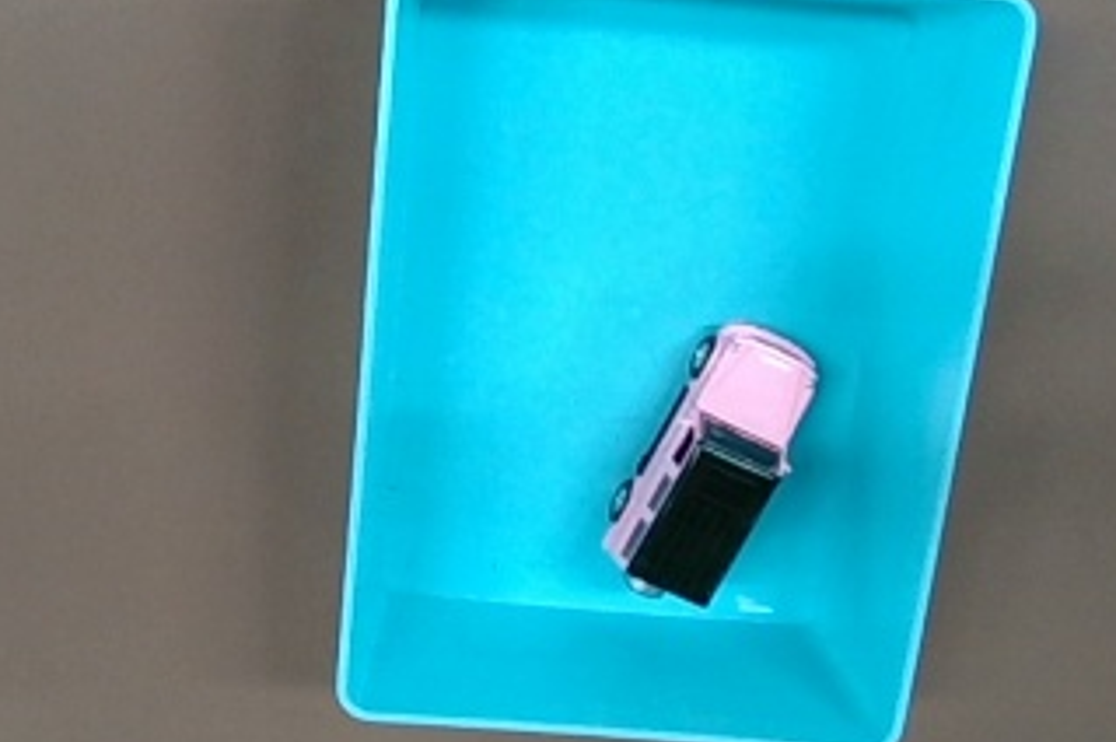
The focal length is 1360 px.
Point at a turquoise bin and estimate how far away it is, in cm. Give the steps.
Position in the image: (638, 152)
Edge pixels: (364, 324), (970, 375)
Apparent span = sqrt((970 - 364)^2 + (375 - 324)^2) = 608 px
Actual span: about 26.2 cm
Depth = focal length * actual span / apparent span = 1360 * 26.2 / 608 = 58.6 cm
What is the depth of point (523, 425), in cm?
64.1
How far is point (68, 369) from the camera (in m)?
0.635
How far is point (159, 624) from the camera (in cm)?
66.9
